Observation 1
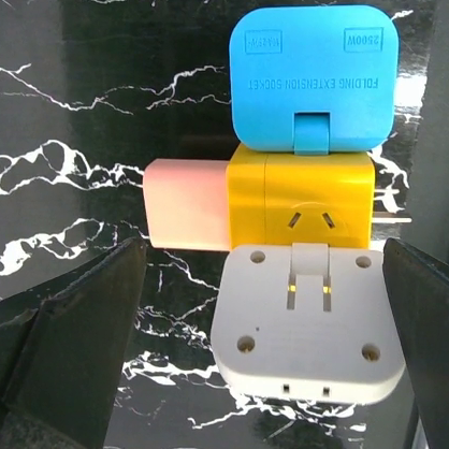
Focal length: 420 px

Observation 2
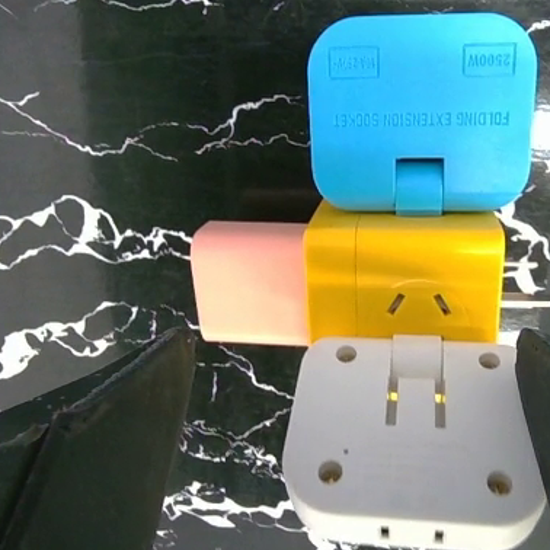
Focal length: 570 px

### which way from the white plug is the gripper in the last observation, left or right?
left

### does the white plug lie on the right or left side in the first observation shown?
right

